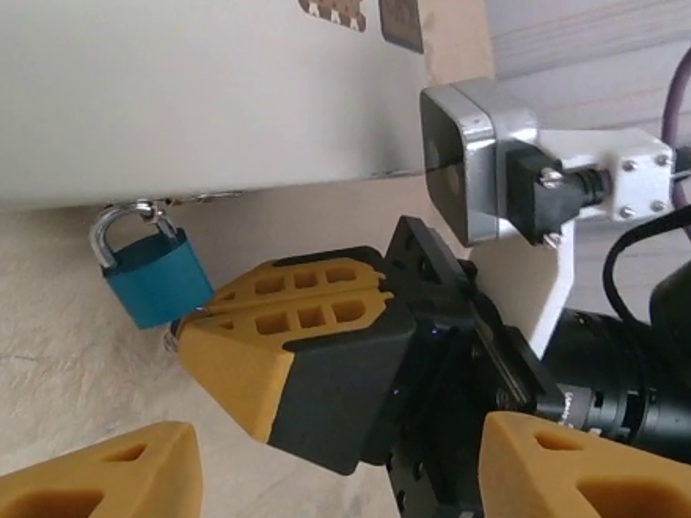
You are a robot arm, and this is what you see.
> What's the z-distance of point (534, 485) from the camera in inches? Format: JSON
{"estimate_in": 2.9}
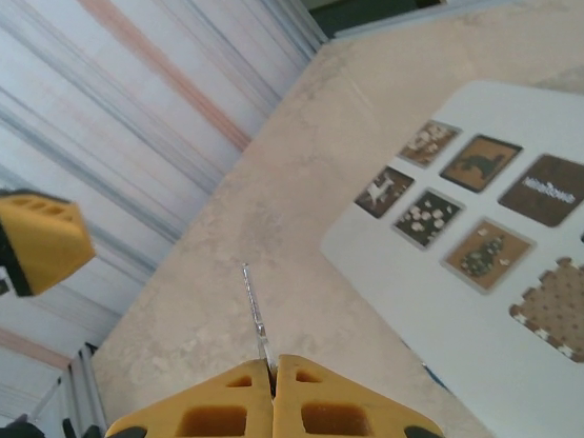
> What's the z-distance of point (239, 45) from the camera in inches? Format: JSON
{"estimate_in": 30.3}
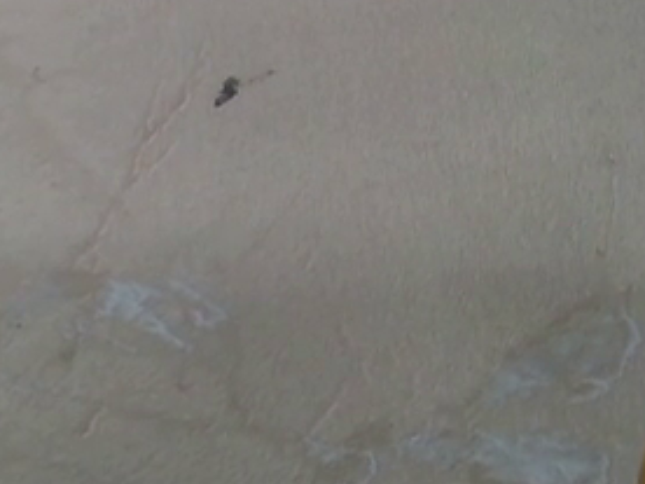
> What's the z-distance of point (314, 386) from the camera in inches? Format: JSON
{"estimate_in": 6.7}
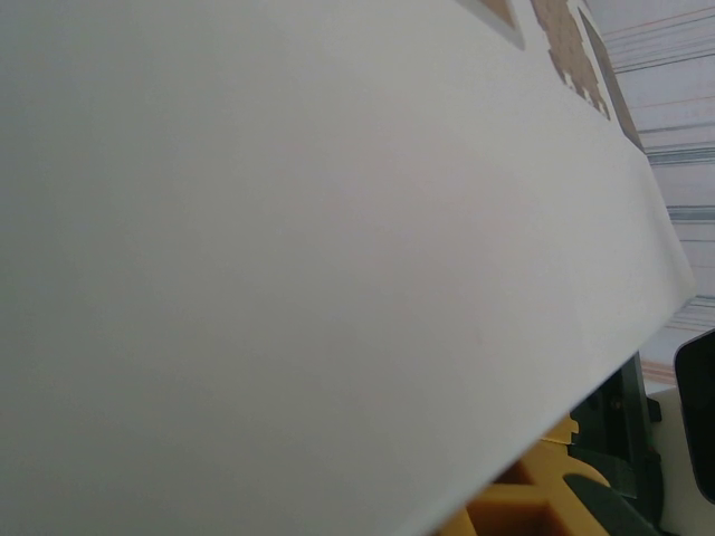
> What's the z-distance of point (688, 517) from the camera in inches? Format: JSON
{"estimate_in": 5.2}
